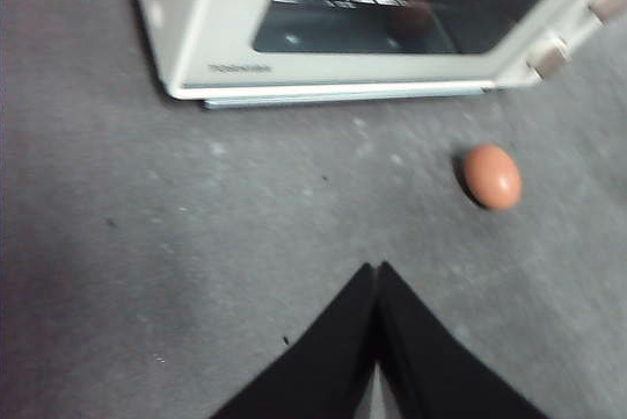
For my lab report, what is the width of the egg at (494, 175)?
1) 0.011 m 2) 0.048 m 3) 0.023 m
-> 2
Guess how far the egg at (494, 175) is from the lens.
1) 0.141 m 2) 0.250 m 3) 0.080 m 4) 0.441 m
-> 4
